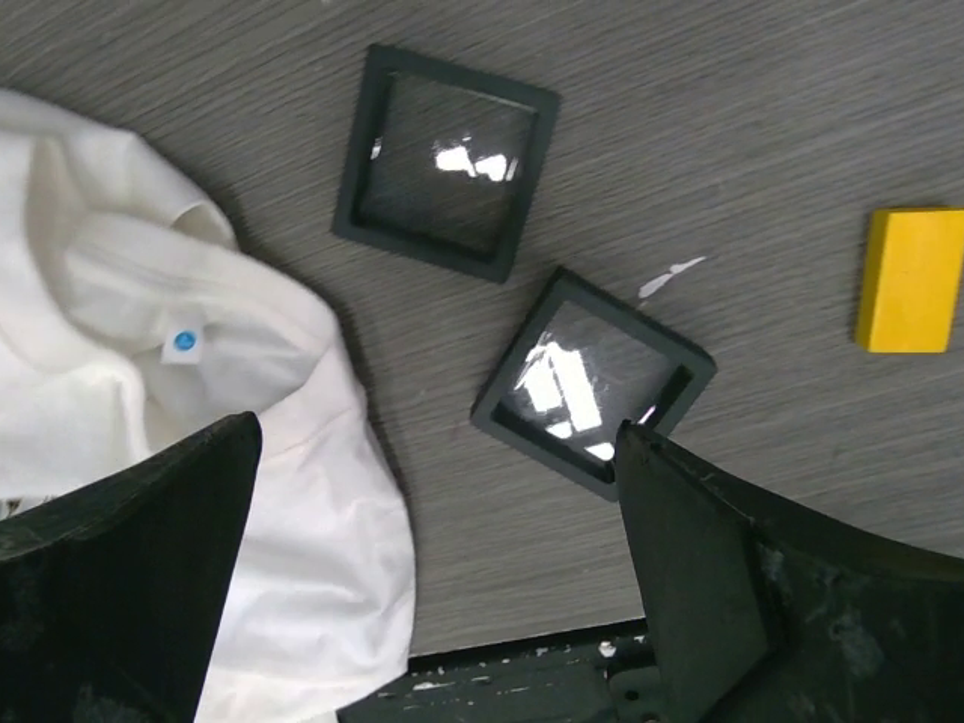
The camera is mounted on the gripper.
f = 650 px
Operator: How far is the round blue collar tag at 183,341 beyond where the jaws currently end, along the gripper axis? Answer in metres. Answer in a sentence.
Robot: For the fingertips to be even with the round blue collar tag at 183,341, the arm must advance 0.095 metres.
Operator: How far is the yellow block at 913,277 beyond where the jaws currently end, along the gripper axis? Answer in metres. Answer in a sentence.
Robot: For the fingertips to be even with the yellow block at 913,277, the arm must advance 0.084 metres.
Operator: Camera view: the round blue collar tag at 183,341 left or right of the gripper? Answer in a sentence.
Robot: From the hand's current position, the round blue collar tag at 183,341 is to the left.
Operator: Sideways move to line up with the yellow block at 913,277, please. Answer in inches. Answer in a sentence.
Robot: Seen from the wrist camera, the yellow block at 913,277 is offset from the fingertips by 6.5 inches right.
